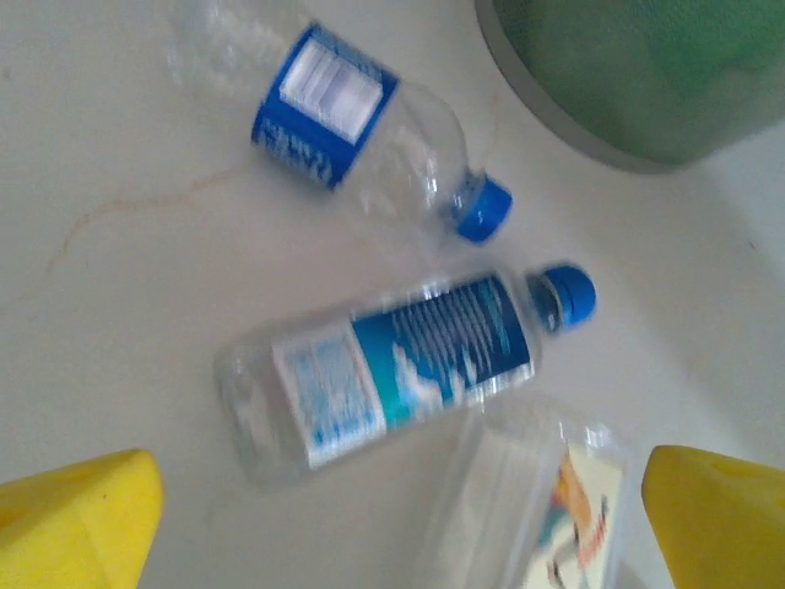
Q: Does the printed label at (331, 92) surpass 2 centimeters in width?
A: Yes.
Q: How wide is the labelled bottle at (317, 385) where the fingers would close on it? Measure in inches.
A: 1.9 inches.
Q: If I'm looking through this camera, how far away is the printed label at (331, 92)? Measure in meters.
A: 0.183 meters.
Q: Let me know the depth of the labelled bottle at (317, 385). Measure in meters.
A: 0.159 meters.
